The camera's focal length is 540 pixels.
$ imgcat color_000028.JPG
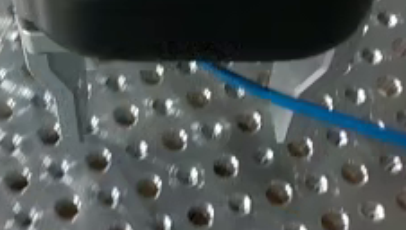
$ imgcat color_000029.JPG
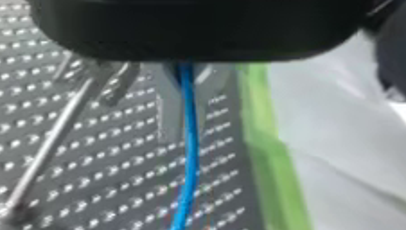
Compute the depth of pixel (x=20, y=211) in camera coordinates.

0.307 m

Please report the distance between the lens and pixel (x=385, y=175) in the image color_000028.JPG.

0.201 m

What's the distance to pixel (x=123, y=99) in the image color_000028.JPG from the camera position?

0.201 m

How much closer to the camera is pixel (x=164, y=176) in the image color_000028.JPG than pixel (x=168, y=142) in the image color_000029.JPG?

0.243 m

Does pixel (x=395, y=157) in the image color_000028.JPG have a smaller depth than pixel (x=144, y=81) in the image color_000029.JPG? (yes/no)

yes

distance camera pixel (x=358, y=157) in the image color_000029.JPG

0.618 m

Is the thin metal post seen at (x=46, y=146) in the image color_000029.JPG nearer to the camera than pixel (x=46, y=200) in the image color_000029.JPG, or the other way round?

the thin metal post seen at (x=46, y=146) in the image color_000029.JPG

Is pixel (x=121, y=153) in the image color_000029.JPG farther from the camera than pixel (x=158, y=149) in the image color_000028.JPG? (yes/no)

yes

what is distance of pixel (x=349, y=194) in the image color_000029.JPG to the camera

0.544 m

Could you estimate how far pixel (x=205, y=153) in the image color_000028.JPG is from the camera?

0.196 m

